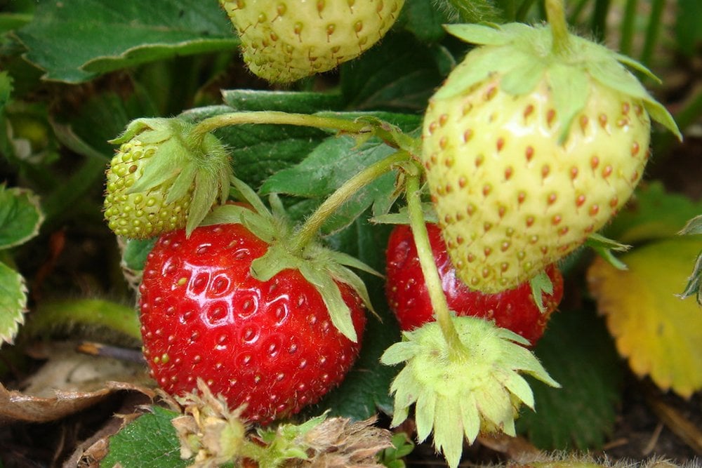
Depth to the pale green strawberry at pixel x=532, y=150, please. Report lengths in inches.

4.9

Give me the direct distance from the pale green strawberry at pixel x=532, y=150 to the red ripe strawberry at pixel x=241, y=325. Report lengths in inches.

1.8

Answer this for the image: the surface at x=319, y=294 closer to the camera than the surface at x=554, y=135? Return a boolean.

False

How far off is the green calyx at pixel x=549, y=65 from whoever took this picture (inches)?

5.0

Between the red ripe strawberry at pixel x=241, y=325 and the surface at x=67, y=355, which is at greater depth?

surface at x=67, y=355

For the strawberry stem at pixel x=288, y=121 and the surface at x=90, y=98, whose distance to the camera is larger?

surface at x=90, y=98

